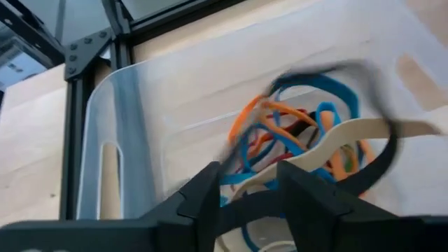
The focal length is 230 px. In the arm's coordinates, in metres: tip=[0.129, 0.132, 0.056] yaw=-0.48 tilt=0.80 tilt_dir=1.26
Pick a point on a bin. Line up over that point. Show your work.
Bin: pixel (133, 90)
Spot straight below the gripper: (255, 194)
Offset right in the image ~ -0.128 m
Offset up in the image ~ 0.115 m
Image right, in the arm's axes = (cos(yaw), sin(yaw)) = (cos(-0.48), sin(-0.48)) = (0.887, -0.462)
Image up, in the arm's axes = (-sin(yaw), cos(yaw)) = (0.462, 0.887)
Move = offset right * image right + offset up * image up = -0.128 * (0.887, -0.462) + 0.115 * (0.462, 0.887) = (-0.060, 0.161) m
Goal = tip + move = (0.129, 0.132) + (-0.060, 0.161) = (0.069, 0.293) m
Distance to move = sqrt((-0.060)**2 + 0.161**2) = 0.172 m
Lined up before the move (within 0.02 m)? 0.172 >= 0.02, so no
